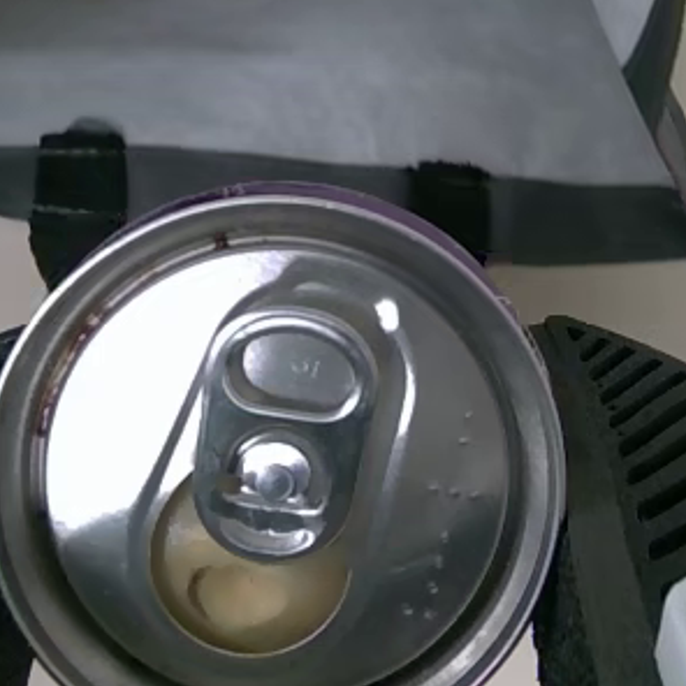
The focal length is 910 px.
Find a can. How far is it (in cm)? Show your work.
Pixel: (274, 450)
Opposite edges: (11, 610), (533, 349)
Apparent size = sqrt((533 - 11)**2 + (610 - 349)**2) = 584 px
Physical size ~ 5.3 cm
Distance = focal length * physical size / apparent size = 910 * 5.3 / 584 = 8.3 cm
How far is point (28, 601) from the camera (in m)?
0.08
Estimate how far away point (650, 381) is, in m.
0.10
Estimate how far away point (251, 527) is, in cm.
8.2
